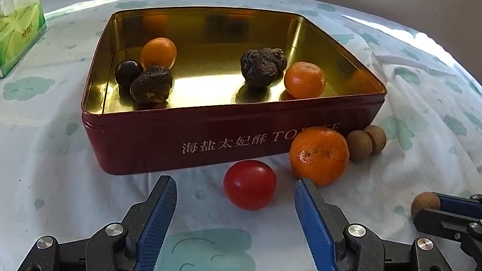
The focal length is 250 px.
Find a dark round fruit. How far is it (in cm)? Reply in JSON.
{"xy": [153, 87], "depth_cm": 18.7}
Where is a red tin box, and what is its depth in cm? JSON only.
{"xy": [212, 120], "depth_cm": 14.1}
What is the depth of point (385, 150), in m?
0.20
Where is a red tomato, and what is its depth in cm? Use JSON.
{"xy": [250, 180], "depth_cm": 13.5}
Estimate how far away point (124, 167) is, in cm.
14.5
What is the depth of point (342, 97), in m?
0.16
